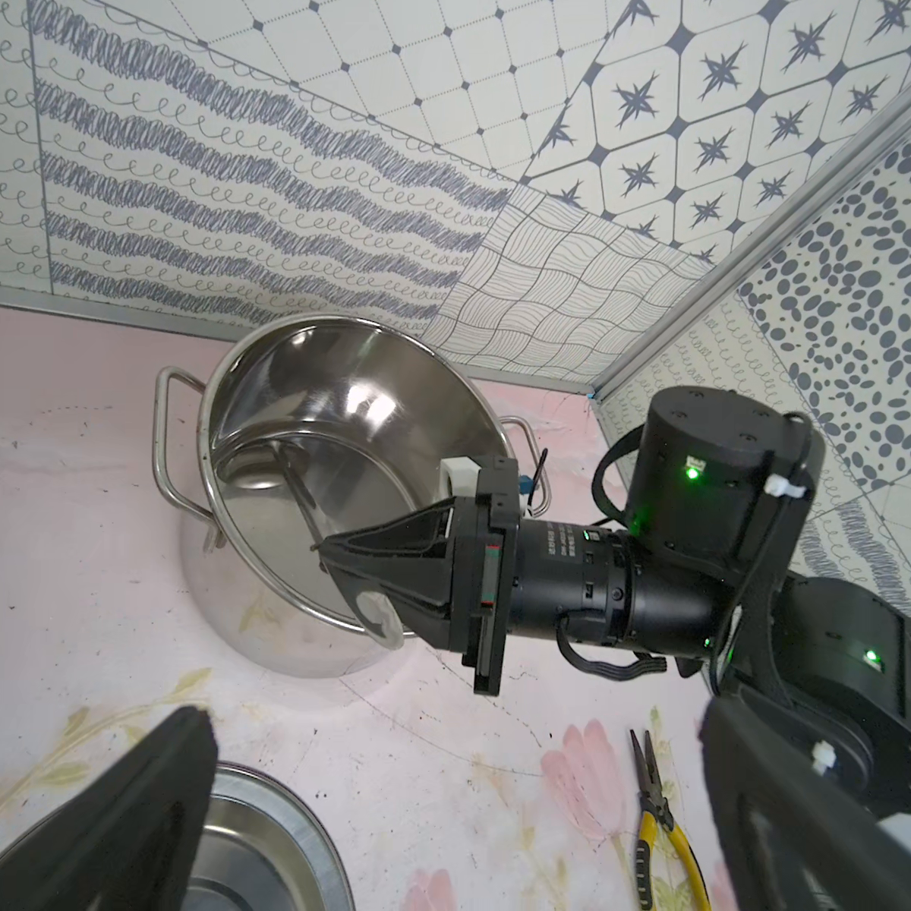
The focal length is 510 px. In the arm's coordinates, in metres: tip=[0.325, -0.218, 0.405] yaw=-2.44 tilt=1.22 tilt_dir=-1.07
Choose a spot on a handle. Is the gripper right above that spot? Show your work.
Handle: at (170, 374)
Going straight down, the gripper lands at: (198, 856)
Error right in the picture ≈ -0.107 m
Error up in the picture ≈ 0.228 m
Picture right, in the arm's axes = (cos(yaw), sin(yaw)) = (cos(-2.44), sin(-2.44)) = (-0.764, -0.645)
Picture up, in the arm's axes = (-sin(yaw), cos(yaw)) = (0.645, -0.764)
Move = error right × picture right + error up × picture up = -0.107 × (-0.764, -0.645) + 0.228 × (0.645, -0.764) = (0.229, -0.105) m
Target = tip + move = (0.325, -0.218) + (0.229, -0.105) = (0.554, -0.323) m
Distance to move = √(0.229² + (-0.105)²) = 0.252 m
Lined up (within 0.02 m)? 0.252 ≥ 0.02, so no
